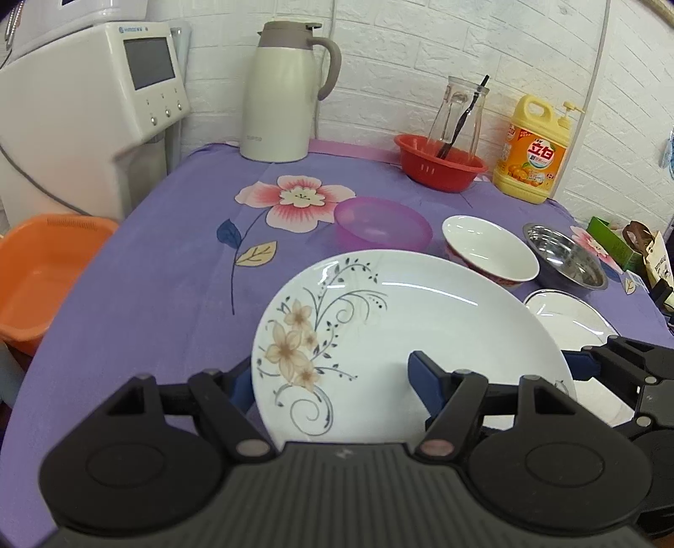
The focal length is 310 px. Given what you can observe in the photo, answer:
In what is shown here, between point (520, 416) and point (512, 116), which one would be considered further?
point (512, 116)

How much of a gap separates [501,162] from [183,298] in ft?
2.176

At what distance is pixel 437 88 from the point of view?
557 mm

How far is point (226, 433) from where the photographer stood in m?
0.063

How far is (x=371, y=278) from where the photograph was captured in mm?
197

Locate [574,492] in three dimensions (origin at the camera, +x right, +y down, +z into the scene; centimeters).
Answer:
(4.3, 4.0, 3.7)

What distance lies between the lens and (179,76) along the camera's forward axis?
46.1 cm

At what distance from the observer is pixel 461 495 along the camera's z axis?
0.045 meters

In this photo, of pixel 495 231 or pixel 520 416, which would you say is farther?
pixel 495 231

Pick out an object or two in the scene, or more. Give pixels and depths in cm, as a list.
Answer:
- yellow soap bottle (531, 160): 55.4 cm

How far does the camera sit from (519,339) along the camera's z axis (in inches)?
6.90

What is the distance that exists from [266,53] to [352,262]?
43.5 centimetres

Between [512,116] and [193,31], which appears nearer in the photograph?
[193,31]

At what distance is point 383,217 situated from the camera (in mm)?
350

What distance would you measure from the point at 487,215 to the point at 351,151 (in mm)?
296

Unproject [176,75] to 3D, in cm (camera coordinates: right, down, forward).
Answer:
(-33.4, -40.0, 45.0)

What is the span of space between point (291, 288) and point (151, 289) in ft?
0.526

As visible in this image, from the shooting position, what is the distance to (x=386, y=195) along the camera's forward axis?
0.464m
